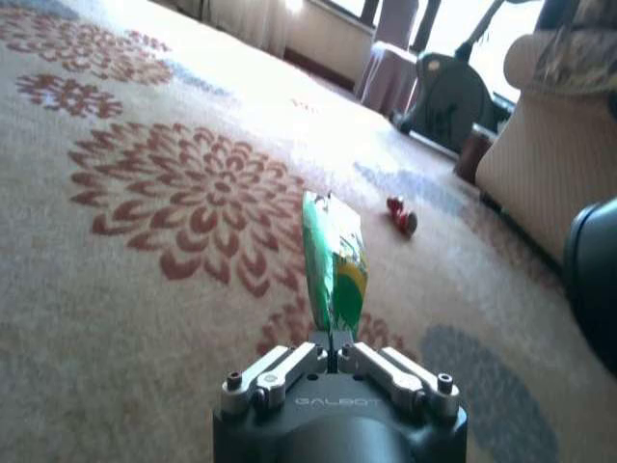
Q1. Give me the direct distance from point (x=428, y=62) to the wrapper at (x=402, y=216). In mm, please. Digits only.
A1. 1833

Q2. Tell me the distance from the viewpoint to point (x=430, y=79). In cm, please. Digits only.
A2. 242.5

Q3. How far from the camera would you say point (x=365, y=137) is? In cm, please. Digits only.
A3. 173.4

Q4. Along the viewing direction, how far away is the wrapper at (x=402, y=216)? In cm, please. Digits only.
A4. 93.1

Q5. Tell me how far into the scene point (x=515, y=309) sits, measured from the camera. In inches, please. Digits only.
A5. 32.9

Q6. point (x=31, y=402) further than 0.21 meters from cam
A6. Yes.

